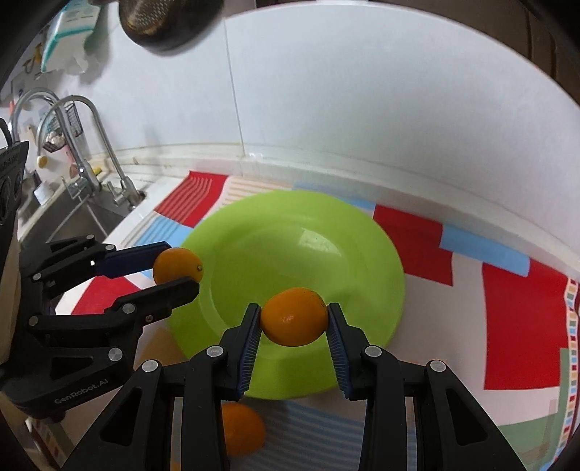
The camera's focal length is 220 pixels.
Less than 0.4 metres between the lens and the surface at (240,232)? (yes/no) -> yes
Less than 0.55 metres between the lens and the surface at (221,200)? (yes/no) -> yes
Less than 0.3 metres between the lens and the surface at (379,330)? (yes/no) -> yes
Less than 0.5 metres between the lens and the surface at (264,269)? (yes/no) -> yes
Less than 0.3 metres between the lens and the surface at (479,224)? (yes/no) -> yes
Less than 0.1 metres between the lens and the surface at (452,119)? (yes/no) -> no
